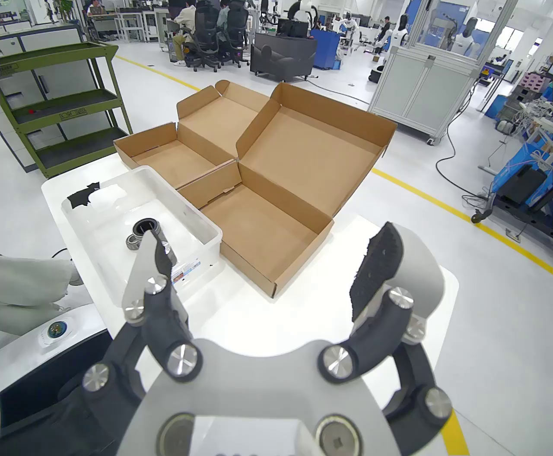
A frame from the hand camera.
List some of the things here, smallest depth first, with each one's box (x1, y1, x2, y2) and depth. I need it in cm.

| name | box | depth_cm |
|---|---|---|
| metal bearing | [126, 234, 140, 250] | 44.9 |
| clear plastic bin | [61, 166, 222, 307] | 48.7 |
| open brown cardboard box | [180, 83, 397, 297] | 52.2 |
| open brown cardboard box | [114, 123, 235, 190] | 68.5 |
| open brown cardboard box | [177, 80, 269, 158] | 71.5 |
| green utility cart | [0, 42, 132, 177] | 132.5 |
| dark gray armchair | [250, 33, 317, 81] | 302.8 |
| black office chair | [184, 1, 220, 72] | 336.5 |
| black office chair | [219, 0, 249, 68] | 363.5 |
| blue box | [311, 29, 340, 69] | 370.5 |

